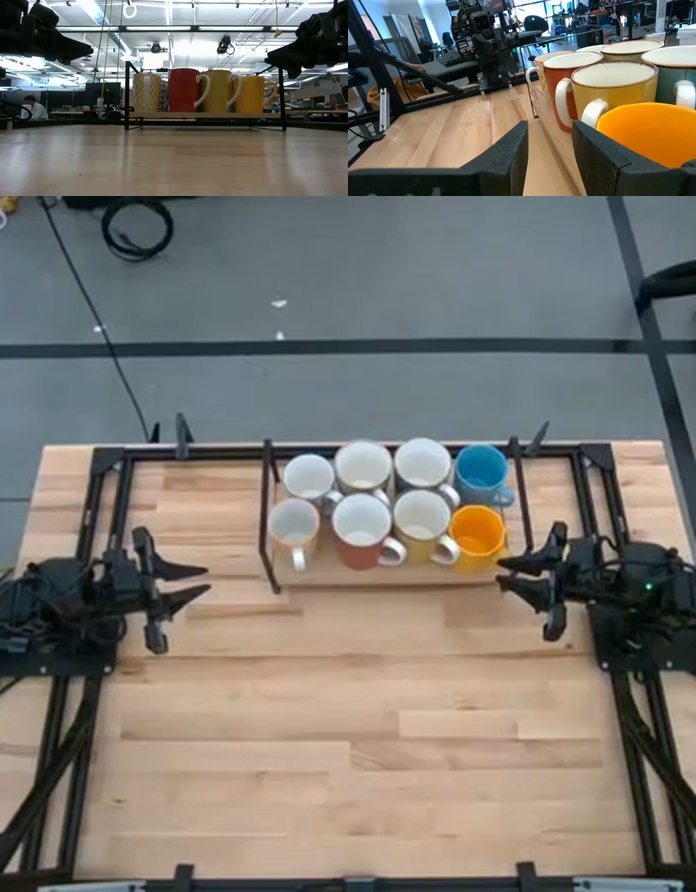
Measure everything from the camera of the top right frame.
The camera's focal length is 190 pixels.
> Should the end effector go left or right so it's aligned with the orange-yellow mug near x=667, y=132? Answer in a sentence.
To line up with the orange-yellow mug near x=667, y=132, the gripper must shift right.
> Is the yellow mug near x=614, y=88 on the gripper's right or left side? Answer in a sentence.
Measured against the claw, the yellow mug near x=614, y=88 lies right.
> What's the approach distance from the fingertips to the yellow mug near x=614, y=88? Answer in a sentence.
The remaining forward travel before the fingers are even with the yellow mug near x=614, y=88 is 8.8 centimetres.
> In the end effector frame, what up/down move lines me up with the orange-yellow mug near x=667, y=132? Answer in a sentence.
In gripper coordinates, the vertical delta from the gripper's pointing axis to the orange-yellow mug near x=667, y=132 is 4.2 centimetres down.
